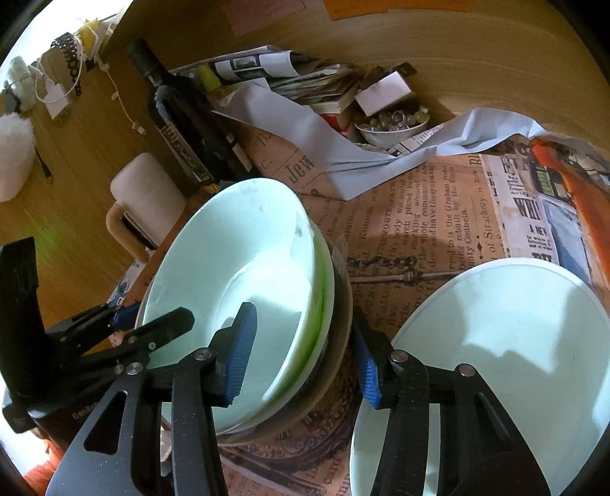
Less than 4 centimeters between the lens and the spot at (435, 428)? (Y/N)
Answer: N
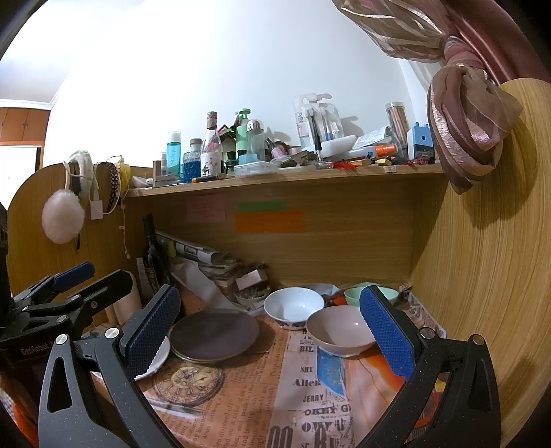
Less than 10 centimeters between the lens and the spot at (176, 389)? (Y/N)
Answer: N
